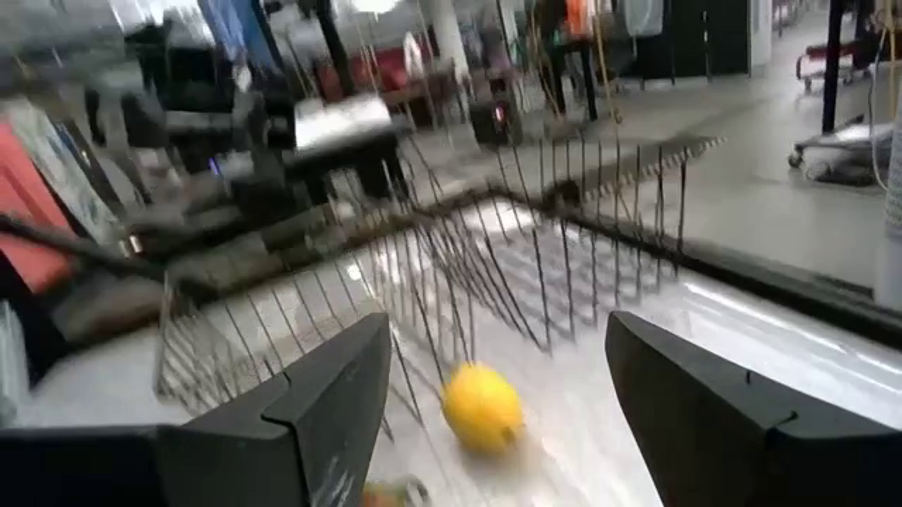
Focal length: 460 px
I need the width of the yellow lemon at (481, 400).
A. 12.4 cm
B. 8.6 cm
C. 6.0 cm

C

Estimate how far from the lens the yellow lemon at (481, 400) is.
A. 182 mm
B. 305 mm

B

